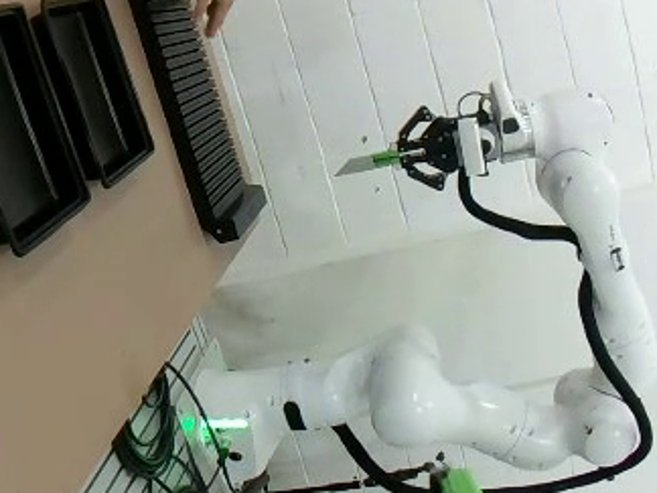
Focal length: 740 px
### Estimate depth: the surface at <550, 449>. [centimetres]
109.9 centimetres or so.

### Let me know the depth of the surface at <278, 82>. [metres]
Roughly 2.129 metres from the viewpoint.

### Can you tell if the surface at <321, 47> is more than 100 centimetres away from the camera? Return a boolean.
True

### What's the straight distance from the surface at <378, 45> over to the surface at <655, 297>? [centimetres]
It comes to 115.0 centimetres.

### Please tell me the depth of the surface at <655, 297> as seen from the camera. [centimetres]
Its depth is about 215.2 centimetres.

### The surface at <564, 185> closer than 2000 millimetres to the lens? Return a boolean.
True

